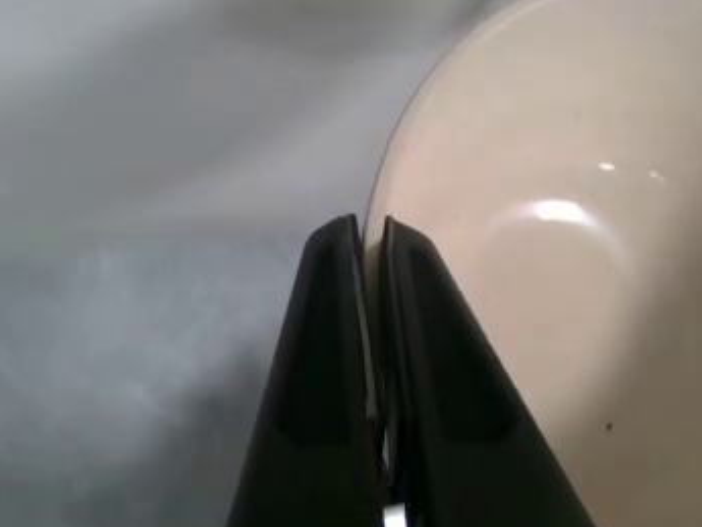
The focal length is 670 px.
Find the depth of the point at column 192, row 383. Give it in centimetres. Close to 70.5 cm.
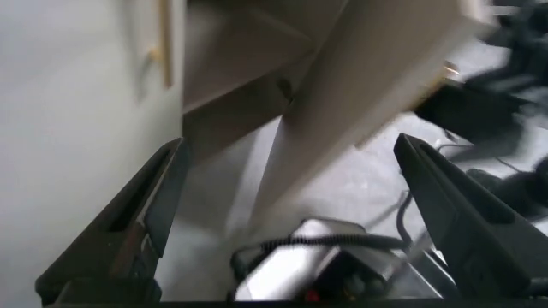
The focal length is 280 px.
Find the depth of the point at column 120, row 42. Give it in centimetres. Close to 25.7 cm.
